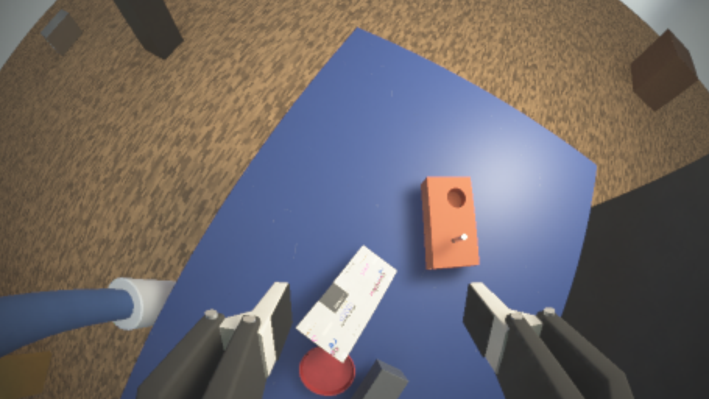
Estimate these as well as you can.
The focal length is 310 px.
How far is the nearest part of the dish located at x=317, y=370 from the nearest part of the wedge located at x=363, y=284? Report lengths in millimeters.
about 9 mm

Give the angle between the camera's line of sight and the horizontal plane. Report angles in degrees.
about 75°

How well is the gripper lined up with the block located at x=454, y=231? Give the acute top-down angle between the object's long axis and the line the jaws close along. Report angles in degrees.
about 88°

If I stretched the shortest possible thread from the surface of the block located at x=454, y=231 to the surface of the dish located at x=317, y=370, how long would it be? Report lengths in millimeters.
about 176 mm

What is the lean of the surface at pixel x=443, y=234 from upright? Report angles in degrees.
about 89°

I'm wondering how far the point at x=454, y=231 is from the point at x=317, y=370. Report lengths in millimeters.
about 293 mm

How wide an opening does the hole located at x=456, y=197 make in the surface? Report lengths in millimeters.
about 32 mm

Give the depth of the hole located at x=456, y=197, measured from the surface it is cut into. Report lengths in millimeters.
about 20 mm

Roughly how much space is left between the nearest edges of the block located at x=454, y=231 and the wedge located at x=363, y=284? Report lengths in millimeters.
about 47 mm

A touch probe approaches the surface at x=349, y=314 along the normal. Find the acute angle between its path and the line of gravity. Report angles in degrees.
about 42°

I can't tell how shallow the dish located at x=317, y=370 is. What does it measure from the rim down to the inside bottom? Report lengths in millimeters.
about 10 mm

